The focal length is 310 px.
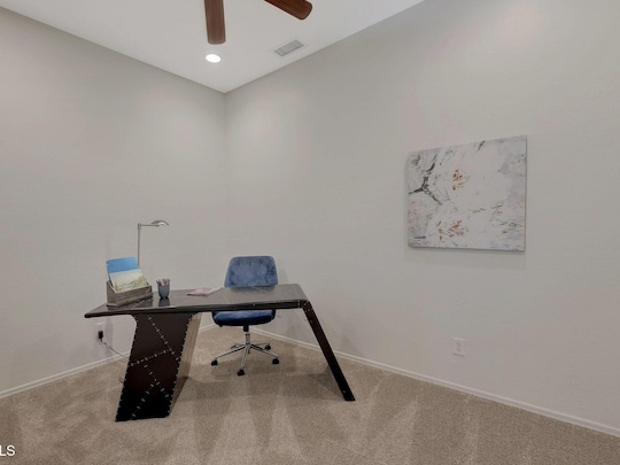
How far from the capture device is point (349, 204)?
2986 millimetres

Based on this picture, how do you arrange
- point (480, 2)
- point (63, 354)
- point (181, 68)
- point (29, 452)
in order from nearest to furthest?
point (29, 452) < point (480, 2) < point (63, 354) < point (181, 68)

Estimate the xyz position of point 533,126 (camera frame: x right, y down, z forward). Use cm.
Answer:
(148, -70, 209)

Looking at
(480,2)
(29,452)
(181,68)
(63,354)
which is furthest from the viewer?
(181,68)

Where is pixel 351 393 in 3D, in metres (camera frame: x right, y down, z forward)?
(0.31, 1.21, 2.36)

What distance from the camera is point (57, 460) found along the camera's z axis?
1.70 meters

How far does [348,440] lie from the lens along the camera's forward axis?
1873mm

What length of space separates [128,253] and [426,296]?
113 inches

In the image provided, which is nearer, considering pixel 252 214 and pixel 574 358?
pixel 574 358

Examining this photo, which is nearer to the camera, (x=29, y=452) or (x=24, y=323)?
(x=29, y=452)

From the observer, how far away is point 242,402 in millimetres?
2267

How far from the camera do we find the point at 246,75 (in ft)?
11.7

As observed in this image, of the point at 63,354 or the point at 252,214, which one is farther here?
the point at 252,214

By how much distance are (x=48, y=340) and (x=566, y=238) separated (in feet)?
13.1

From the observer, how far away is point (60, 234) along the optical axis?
2634mm

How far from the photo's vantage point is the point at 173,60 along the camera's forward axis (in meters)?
3.18

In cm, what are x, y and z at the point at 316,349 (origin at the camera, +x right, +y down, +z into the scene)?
(6, 123, 325)

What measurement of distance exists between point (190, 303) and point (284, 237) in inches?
59.6

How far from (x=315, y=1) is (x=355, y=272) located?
2.30 meters

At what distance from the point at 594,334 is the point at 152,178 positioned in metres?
3.91

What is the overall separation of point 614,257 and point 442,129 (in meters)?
1.34

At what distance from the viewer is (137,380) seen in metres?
2.11

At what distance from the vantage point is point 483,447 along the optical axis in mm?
1831
